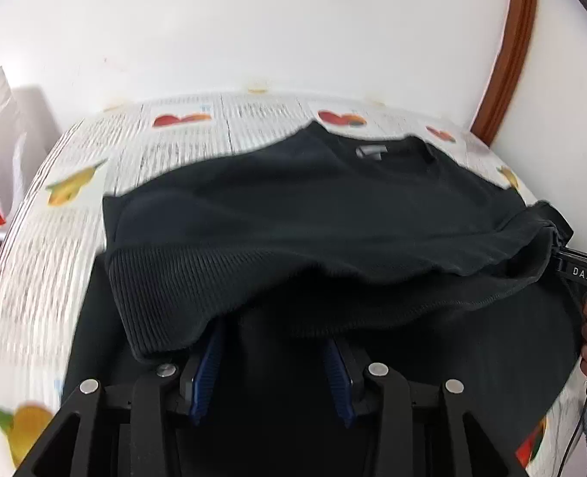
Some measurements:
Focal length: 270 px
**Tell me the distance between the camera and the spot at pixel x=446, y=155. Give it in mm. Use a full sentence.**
From where the picture was taken, the spot at pixel x=446, y=155 is about 297 millimeters away.

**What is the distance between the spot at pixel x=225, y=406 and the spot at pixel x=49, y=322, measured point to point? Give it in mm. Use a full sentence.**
Measured point to point, the spot at pixel x=225, y=406 and the spot at pixel x=49, y=322 are 139 millimeters apart.

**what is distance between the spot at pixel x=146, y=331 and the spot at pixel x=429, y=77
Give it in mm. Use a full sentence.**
The vector from the spot at pixel x=146, y=331 to the spot at pixel x=429, y=77 has a length of 643 millimeters.

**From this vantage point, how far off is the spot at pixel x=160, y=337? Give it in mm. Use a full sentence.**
The distance from the camera to the spot at pixel x=160, y=337 comes out to 87 millimeters.

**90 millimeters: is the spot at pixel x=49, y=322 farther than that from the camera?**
yes

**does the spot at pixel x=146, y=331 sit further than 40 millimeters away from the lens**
yes

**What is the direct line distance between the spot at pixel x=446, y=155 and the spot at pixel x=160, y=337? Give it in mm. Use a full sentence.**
The distance separating the spot at pixel x=446, y=155 and the spot at pixel x=160, y=337 is roughly 362 millimeters.

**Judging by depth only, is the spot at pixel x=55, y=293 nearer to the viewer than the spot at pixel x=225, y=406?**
no

